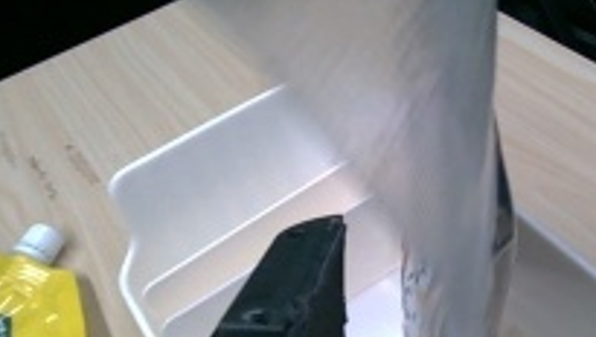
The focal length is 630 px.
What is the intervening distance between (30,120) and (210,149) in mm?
247

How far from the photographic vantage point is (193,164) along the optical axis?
1.019ft

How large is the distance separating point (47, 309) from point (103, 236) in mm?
58

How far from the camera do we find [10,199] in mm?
450

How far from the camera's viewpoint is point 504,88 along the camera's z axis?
0.421m

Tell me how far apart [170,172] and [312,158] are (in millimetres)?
75

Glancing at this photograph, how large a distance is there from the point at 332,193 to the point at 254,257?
0.049 metres

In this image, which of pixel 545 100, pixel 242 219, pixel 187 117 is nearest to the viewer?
pixel 242 219

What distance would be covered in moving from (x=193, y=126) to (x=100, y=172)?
0.220ft

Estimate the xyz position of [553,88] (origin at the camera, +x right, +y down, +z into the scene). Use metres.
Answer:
(0.173, -0.055, 0.410)

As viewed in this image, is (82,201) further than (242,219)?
Yes

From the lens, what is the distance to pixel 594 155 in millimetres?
361

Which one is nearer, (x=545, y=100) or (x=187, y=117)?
(x=545, y=100)

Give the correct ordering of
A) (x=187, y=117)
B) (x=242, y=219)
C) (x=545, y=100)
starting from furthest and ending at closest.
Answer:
(x=187, y=117)
(x=545, y=100)
(x=242, y=219)

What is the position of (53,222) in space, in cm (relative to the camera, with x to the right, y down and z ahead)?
(-14.7, 3.5, 42.4)

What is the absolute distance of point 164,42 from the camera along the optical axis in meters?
0.545

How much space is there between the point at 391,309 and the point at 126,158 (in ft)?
0.730

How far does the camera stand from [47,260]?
1.278 ft

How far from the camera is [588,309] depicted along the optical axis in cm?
22.5

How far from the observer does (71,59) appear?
1.818 ft

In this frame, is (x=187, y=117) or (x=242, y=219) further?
(x=187, y=117)

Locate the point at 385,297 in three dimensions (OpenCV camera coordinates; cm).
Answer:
(4.5, 6.7, 32.2)

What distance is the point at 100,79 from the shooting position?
525 millimetres
